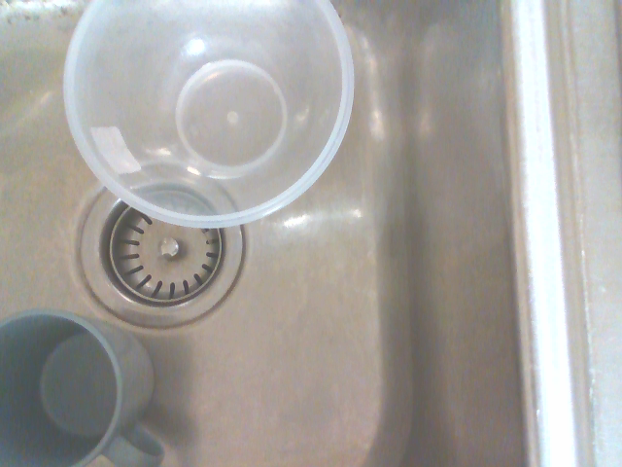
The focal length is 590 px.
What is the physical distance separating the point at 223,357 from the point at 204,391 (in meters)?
0.022

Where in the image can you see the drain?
(162,254)

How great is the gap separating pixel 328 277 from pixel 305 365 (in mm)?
53

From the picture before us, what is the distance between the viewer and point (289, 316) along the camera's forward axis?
0.350m

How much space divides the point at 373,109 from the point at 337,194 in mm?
57

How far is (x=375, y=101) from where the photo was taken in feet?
1.189

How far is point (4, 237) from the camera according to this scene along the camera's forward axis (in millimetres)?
359

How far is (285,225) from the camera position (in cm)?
35.3

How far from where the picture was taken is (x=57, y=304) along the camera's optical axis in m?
0.356

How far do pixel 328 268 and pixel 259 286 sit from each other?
0.138 ft

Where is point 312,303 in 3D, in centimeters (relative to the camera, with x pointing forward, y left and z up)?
(35.0, 0.0, -4.5)

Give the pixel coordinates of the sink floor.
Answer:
[389,291]

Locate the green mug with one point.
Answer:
(69, 388)

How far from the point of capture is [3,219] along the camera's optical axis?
359 millimetres

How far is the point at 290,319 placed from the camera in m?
0.349

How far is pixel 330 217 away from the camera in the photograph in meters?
0.354

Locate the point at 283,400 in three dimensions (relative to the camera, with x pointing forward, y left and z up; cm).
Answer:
(34.6, 1.7, -10.1)

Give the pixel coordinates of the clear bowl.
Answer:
(210, 106)
